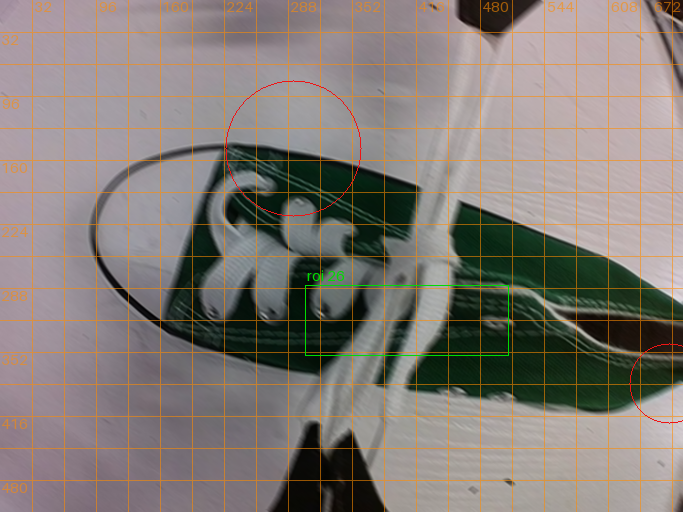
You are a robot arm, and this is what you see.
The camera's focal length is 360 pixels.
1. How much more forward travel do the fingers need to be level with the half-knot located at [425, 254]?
Measured along the approach axis, the fingertips are short of the half-knot located at [425, 254] by 0.9 cm.
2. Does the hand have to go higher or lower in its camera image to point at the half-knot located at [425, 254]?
Per the wrist feed, pointing the jaws at the half-knot located at [425, 254] needs a move up.
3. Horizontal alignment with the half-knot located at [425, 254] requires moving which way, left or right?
With the gripper as reference, the half-knot located at [425, 254] sits to the right.
